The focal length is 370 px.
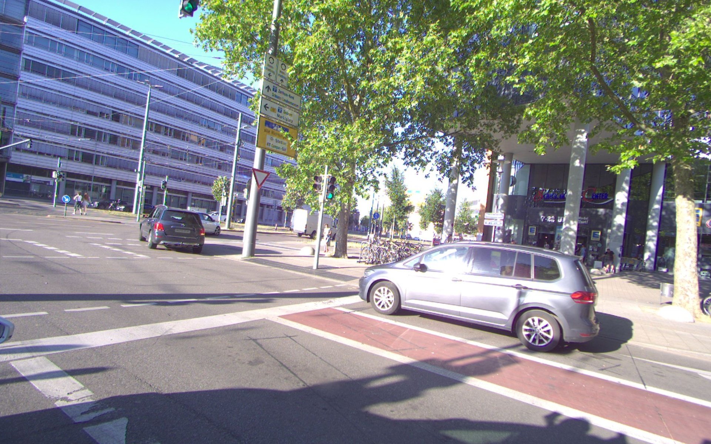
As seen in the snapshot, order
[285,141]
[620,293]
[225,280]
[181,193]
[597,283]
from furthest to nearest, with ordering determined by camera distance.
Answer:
[181,193] > [620,293] > [285,141] > [225,280] > [597,283]

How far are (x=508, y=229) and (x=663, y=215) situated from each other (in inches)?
502

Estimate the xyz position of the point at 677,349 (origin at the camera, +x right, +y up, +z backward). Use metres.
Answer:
(6.14, -2.16, -7.00)

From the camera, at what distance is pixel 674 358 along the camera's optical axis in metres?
6.49

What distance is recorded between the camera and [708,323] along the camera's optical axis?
400 inches

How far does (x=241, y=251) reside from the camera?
16.5 m

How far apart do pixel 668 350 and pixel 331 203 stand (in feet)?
38.2

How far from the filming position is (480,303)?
636cm

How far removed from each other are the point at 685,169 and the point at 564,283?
8992mm

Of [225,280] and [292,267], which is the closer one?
[225,280]

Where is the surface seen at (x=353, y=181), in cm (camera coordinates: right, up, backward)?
(-19, 230, -1713)

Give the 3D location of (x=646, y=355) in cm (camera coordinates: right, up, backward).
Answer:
(517, -213, -653)

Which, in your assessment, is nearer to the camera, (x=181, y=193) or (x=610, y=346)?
(x=610, y=346)

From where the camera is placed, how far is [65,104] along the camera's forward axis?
160 ft

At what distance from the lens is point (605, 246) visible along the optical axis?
29.7 meters

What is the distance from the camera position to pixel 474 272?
6.50 m

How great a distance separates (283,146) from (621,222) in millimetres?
25545

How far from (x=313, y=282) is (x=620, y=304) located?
10544 mm

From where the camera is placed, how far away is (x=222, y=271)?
1037cm

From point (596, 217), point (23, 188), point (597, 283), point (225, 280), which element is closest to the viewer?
point (597, 283)

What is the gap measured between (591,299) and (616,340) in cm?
269

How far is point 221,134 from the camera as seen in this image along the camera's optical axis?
67.8 m

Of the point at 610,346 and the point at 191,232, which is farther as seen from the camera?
the point at 191,232
